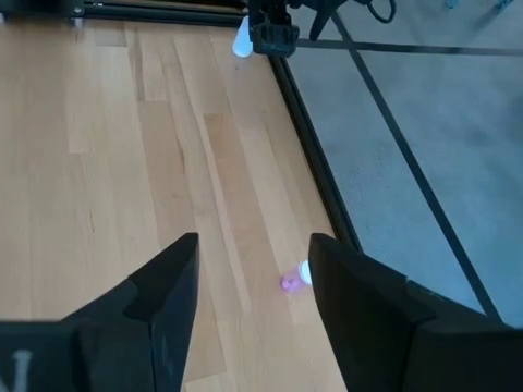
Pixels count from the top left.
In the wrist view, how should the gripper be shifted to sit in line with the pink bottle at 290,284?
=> 8.0 centimeters to the right, then 20.3 centimeters down
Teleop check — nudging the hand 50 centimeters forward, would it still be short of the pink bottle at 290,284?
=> No
